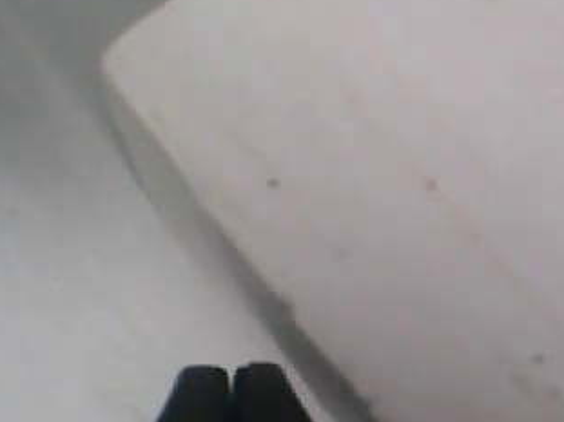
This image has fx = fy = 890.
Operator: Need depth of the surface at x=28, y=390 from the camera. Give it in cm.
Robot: Around 16.1 cm
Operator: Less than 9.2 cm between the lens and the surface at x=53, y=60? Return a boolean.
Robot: False
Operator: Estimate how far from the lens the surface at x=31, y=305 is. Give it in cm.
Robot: Around 16.4 cm
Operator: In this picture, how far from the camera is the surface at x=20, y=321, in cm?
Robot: Around 16.4 cm
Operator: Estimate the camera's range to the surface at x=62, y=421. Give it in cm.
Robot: Around 16.1 cm
